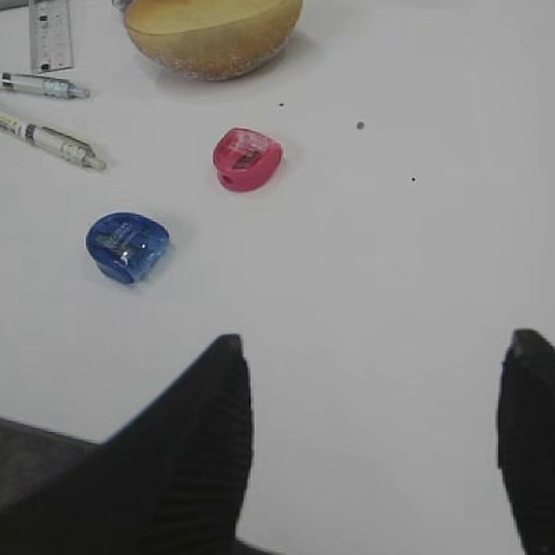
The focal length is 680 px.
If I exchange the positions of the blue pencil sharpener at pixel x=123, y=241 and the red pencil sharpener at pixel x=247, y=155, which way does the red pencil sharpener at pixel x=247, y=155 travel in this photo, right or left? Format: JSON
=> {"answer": "left"}
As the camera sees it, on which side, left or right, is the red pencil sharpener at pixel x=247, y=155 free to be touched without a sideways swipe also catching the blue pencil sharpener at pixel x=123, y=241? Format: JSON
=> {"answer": "right"}
